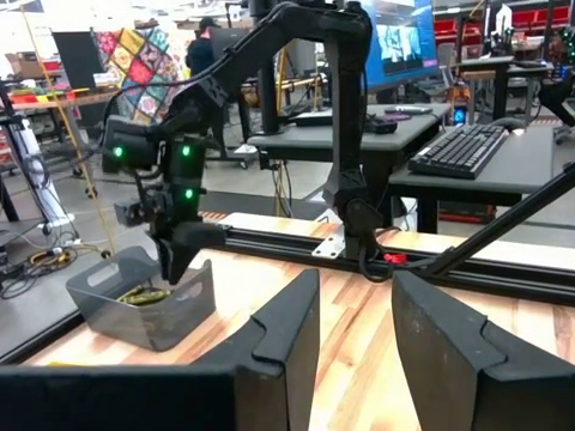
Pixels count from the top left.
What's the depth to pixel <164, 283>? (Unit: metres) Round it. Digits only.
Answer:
0.7
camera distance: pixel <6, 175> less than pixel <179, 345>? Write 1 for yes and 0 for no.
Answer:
0
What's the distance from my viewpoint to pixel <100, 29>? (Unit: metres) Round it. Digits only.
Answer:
5.3
